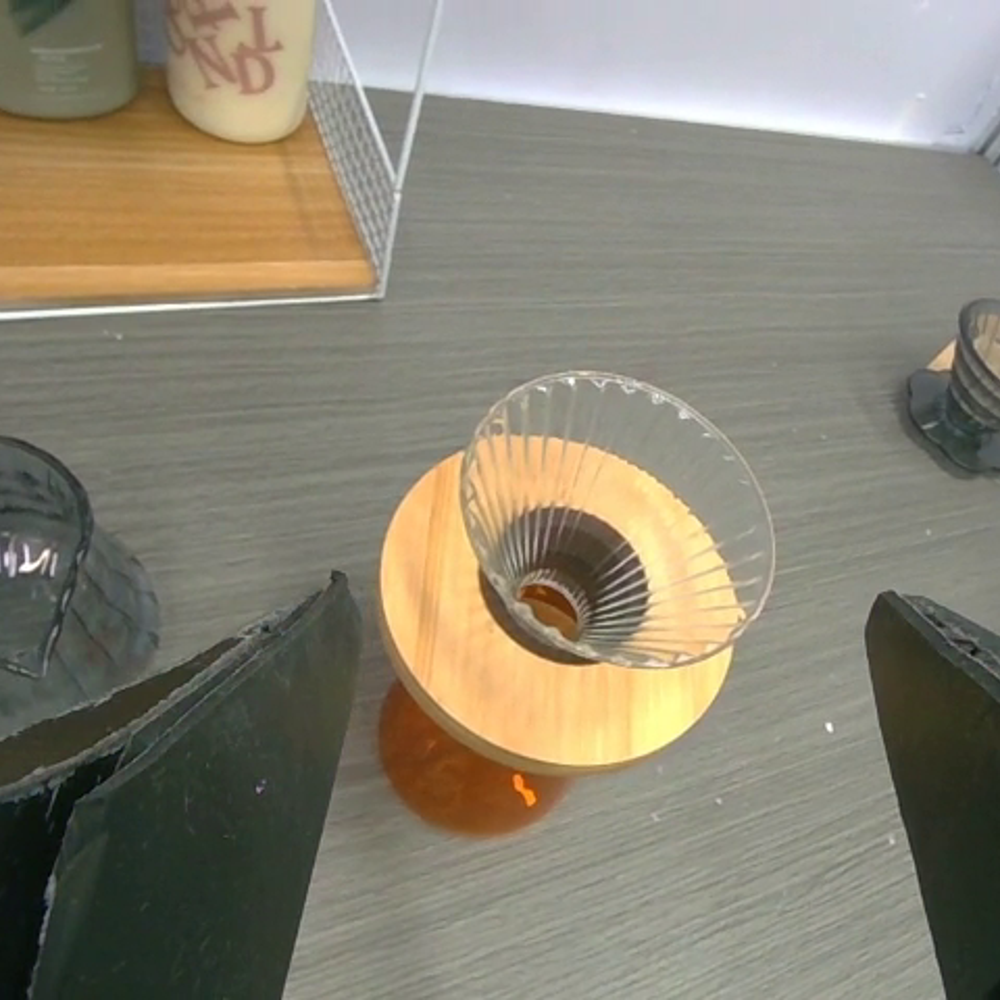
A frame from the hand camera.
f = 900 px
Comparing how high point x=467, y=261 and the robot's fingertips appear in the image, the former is higher.
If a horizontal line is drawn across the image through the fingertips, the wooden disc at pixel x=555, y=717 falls below it.
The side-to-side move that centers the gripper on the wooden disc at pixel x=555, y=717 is 21 millimetres left.
